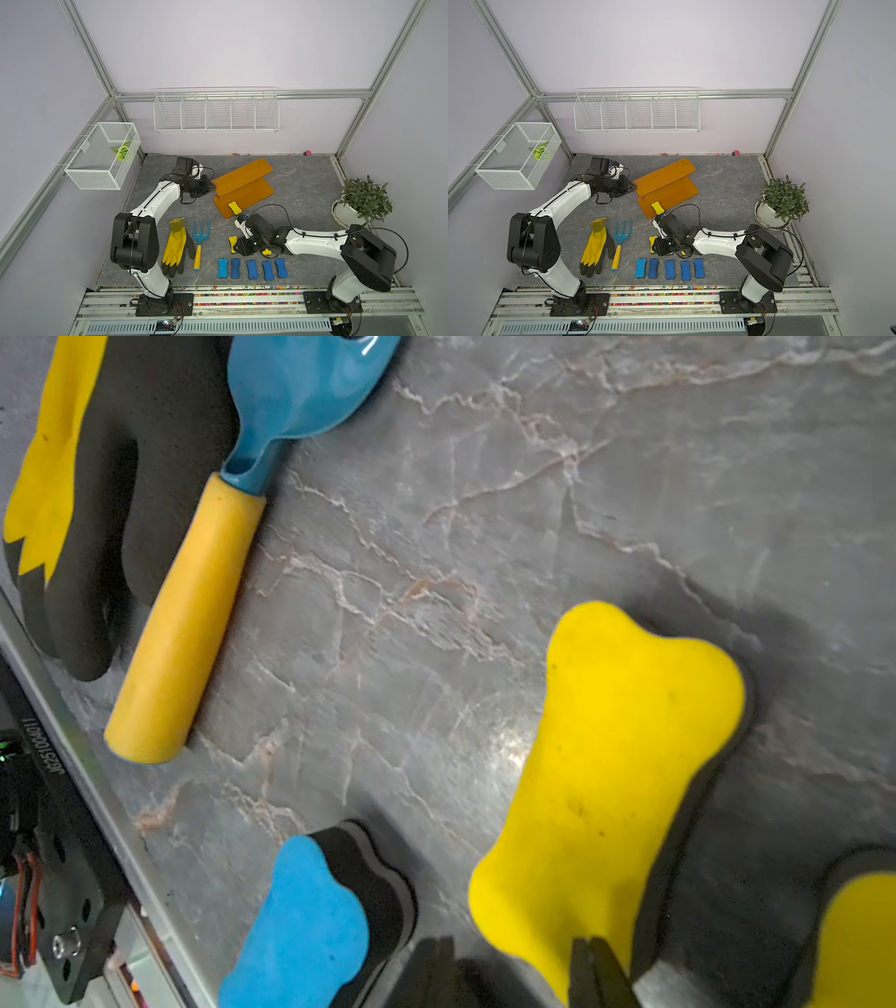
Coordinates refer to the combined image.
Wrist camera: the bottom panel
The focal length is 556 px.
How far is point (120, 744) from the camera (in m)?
0.193
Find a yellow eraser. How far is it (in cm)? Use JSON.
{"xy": [618, 794], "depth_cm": 9.9}
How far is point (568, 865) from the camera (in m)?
0.104
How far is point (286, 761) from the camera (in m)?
0.183
